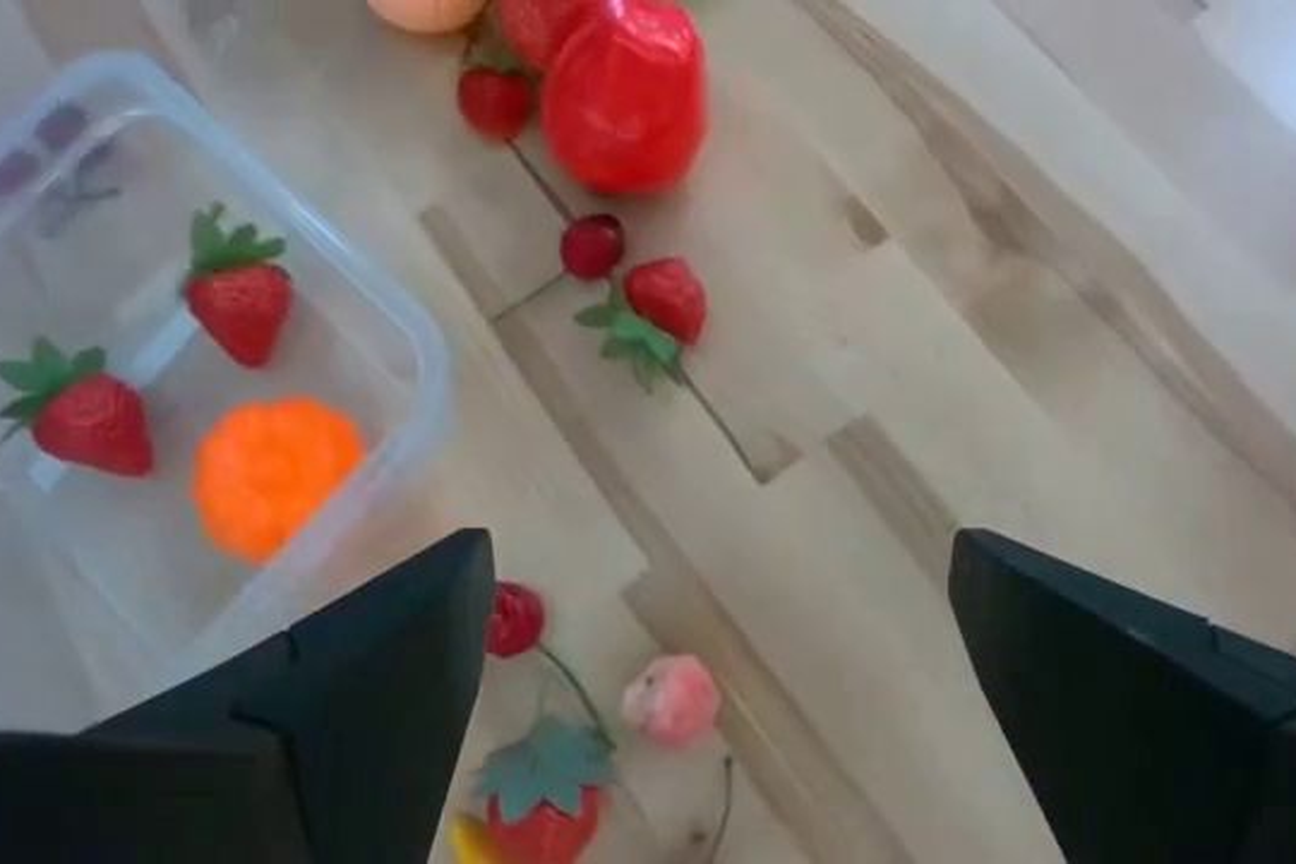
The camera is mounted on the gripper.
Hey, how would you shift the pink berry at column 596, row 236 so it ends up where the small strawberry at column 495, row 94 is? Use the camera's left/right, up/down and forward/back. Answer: left: 3.8 centimetres, up: 5.5 centimetres and forward: 1.6 centimetres
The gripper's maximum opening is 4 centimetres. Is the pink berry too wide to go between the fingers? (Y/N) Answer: N
